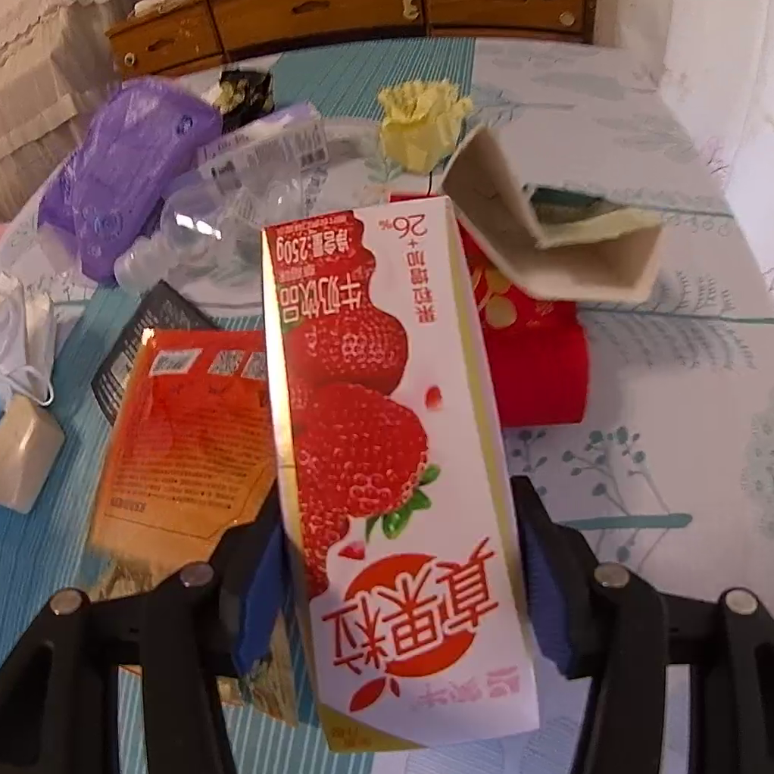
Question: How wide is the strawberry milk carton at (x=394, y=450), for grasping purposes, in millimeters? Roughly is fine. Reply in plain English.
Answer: 49 mm or so.

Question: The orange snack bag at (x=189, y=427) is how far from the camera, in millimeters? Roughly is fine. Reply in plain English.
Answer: Depth: 164 mm.

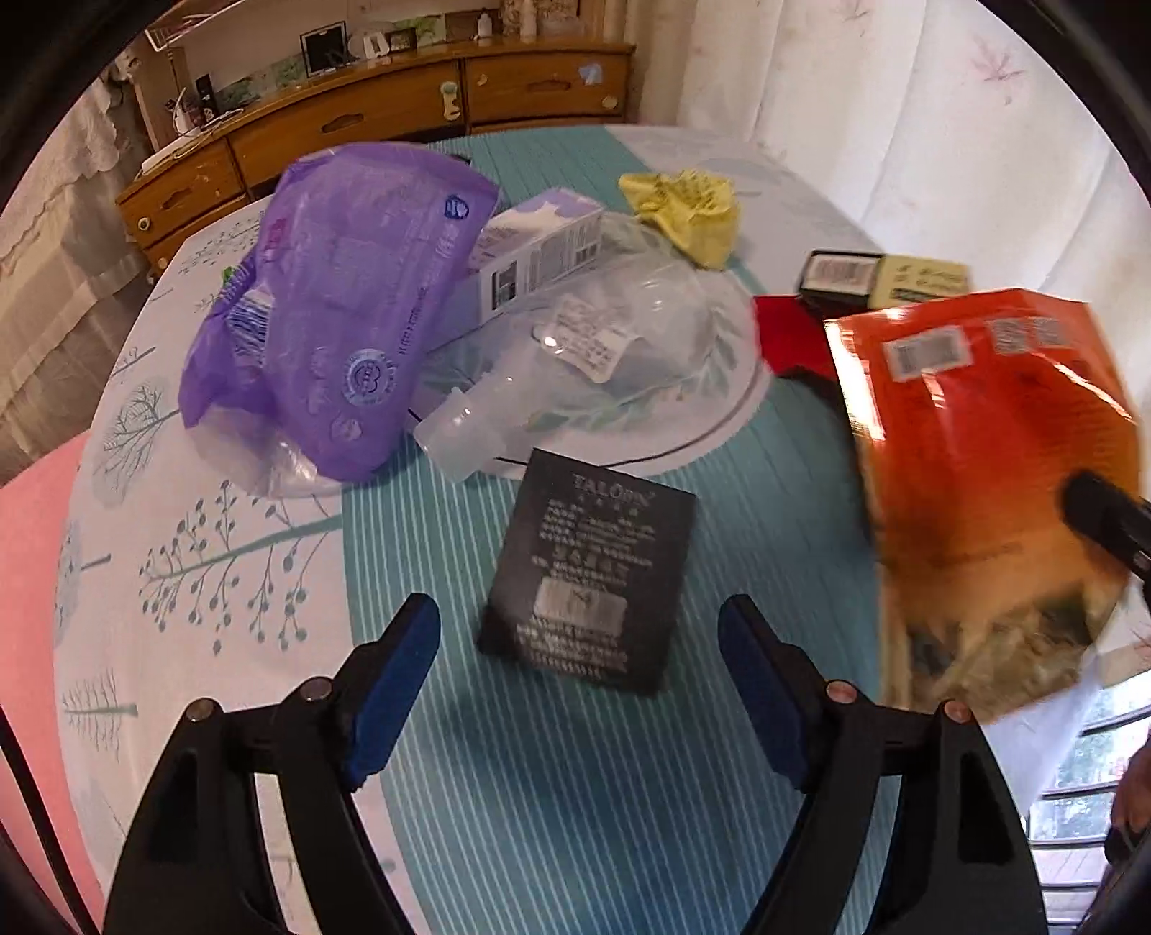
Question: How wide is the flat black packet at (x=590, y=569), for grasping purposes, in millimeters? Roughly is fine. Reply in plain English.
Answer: 60 mm or so.

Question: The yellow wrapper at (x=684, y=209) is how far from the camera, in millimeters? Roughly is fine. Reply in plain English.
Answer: Depth: 205 mm.

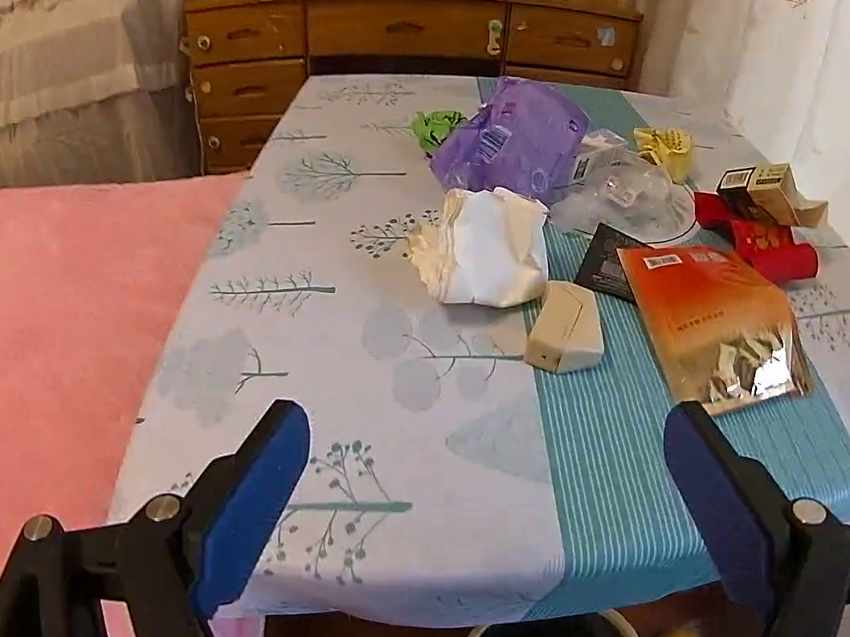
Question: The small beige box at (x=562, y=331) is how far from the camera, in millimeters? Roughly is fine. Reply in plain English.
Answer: Depth: 298 mm.

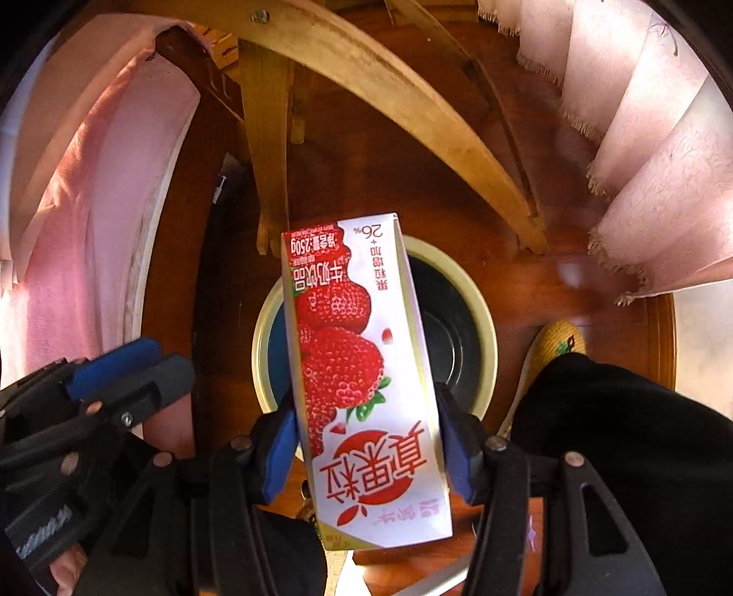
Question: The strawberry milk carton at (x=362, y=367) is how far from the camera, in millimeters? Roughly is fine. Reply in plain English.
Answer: Depth: 97 mm.

